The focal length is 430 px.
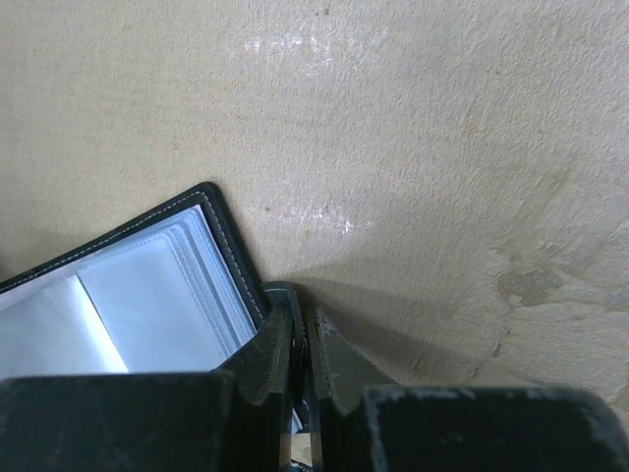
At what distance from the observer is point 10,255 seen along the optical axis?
0.735ft

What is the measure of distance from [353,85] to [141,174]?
9.3 centimetres

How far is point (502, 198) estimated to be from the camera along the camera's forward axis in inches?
4.52

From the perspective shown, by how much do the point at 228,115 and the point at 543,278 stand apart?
10.8cm

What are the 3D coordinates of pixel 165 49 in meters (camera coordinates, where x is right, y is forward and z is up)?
(-0.051, 0.145, 0.063)

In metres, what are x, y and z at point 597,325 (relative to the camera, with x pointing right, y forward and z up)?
(0.076, 0.115, -0.024)

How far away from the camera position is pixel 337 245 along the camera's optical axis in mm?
140

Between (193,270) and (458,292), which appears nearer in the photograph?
(458,292)

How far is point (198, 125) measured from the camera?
0.148m

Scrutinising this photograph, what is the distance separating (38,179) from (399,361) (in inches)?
7.00

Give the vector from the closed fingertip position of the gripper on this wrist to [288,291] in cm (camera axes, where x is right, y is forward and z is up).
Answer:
(-0.5, 0.0, 0.9)

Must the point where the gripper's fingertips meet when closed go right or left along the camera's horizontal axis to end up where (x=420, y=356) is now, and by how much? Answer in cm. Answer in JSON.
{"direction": "right", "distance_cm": 3.9}

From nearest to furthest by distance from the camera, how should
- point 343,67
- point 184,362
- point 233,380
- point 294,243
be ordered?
point 233,380 < point 343,67 < point 294,243 < point 184,362

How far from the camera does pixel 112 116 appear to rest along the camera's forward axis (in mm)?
164

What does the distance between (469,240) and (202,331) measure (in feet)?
0.337

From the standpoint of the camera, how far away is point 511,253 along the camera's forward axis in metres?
0.118

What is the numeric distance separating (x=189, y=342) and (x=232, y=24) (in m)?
0.116

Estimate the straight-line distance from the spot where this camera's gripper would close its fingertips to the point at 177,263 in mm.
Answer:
52

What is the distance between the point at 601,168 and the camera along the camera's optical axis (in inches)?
4.07

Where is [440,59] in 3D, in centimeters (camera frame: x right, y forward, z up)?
(3.3, 11.1, 4.6)

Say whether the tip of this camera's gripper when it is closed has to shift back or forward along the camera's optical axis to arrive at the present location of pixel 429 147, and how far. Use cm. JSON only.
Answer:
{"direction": "back", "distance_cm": 2.9}

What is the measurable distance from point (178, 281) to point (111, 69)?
8.3 cm

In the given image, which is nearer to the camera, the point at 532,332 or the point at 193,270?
the point at 532,332

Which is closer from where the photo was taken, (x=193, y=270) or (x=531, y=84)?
(x=531, y=84)

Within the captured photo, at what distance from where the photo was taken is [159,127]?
0.510 ft

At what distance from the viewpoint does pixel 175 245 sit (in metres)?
0.157

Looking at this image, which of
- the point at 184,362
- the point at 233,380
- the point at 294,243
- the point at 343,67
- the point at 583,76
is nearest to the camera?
the point at 233,380
